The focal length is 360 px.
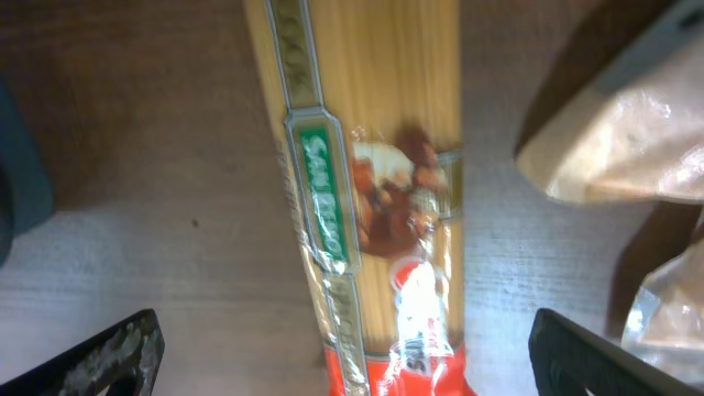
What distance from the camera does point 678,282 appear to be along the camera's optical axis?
166 millimetres

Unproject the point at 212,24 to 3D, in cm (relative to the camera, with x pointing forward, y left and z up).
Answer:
(16.6, 6.4, 8.1)

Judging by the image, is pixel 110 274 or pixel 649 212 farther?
pixel 110 274

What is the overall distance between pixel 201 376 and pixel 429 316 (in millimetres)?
195

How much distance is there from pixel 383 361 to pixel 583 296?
118 millimetres

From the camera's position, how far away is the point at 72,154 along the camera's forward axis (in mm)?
204

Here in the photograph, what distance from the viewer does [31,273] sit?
0.816ft

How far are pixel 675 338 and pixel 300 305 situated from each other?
20.0 centimetres

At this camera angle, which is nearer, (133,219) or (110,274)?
(133,219)

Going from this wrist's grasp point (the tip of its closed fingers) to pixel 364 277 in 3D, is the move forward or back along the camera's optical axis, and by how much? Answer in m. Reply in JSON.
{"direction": "forward", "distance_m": 0.077}

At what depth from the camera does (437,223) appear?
0.157m

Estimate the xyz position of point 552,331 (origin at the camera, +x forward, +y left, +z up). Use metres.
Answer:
(0.085, -0.049, -0.032)

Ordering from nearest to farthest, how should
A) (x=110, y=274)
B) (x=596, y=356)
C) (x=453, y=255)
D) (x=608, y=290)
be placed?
(x=596, y=356), (x=453, y=255), (x=608, y=290), (x=110, y=274)

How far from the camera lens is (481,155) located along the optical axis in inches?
6.86

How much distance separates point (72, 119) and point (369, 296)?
18.8cm

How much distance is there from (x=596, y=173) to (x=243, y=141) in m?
0.165

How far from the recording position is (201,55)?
17.3 cm

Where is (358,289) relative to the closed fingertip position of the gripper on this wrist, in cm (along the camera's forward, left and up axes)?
(8.0, -0.5, -1.1)

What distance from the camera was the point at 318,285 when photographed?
18.5 cm

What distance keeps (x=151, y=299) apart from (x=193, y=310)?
30 mm

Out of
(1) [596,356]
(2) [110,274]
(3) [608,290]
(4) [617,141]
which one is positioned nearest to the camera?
(1) [596,356]

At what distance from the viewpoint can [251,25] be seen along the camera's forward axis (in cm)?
14.5

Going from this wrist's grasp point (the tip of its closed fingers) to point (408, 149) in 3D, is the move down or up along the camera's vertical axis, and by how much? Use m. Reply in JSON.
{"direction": "up", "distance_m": 0.054}

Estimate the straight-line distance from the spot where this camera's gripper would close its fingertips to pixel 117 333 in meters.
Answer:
0.054

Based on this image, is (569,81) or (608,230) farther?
(608,230)

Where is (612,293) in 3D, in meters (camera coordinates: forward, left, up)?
(0.195, -0.146, -0.053)

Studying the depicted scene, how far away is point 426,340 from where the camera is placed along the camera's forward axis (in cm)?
18.1
